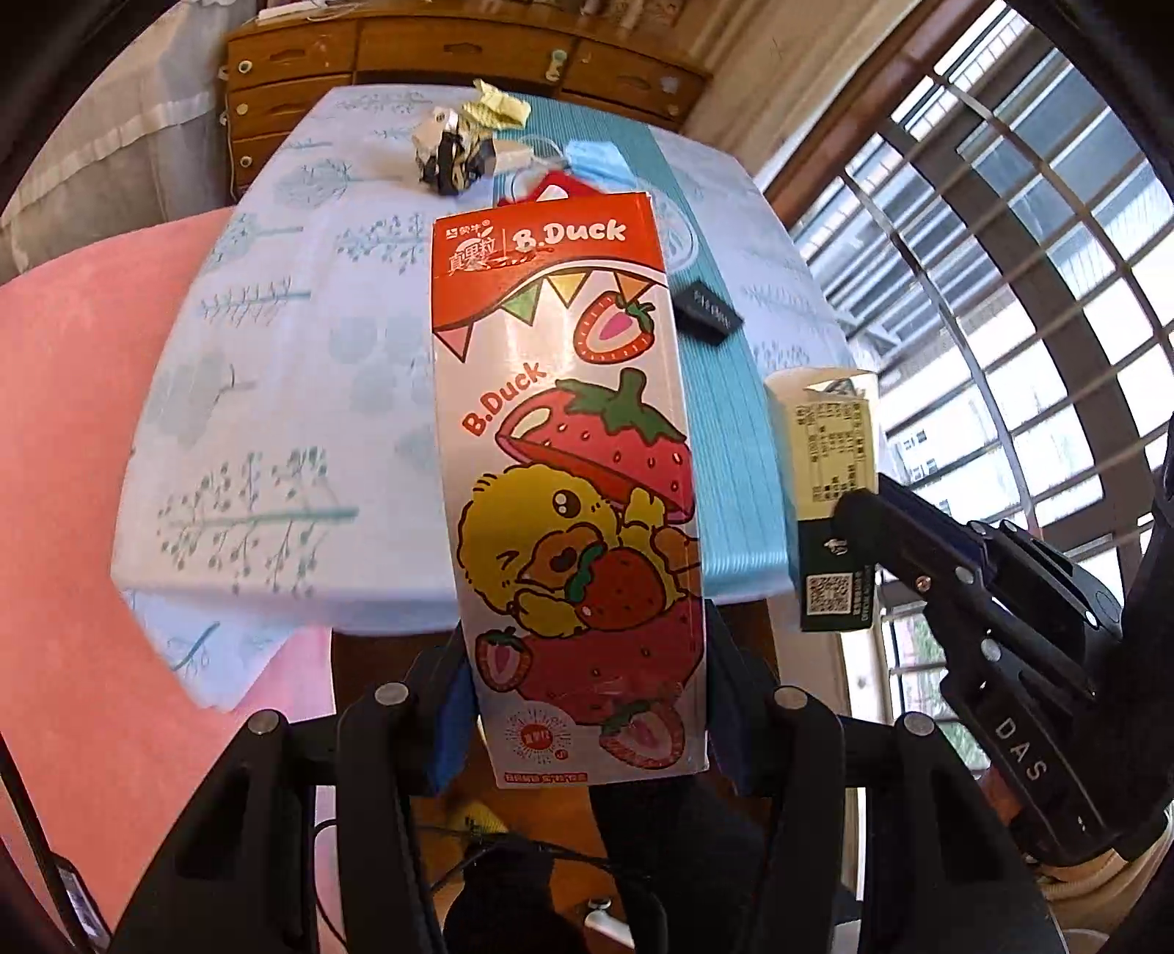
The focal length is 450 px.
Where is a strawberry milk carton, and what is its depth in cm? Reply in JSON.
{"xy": [564, 471], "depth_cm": 8.6}
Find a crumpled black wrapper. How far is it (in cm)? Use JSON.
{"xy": [446, 156], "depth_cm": 27.9}
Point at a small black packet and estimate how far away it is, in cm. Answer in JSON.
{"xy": [709, 312], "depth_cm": 35.4}
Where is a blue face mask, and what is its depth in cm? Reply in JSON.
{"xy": [594, 156], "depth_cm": 38.7}
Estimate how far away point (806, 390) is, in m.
0.129
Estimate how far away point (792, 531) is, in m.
0.143
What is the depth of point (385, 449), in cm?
23.3
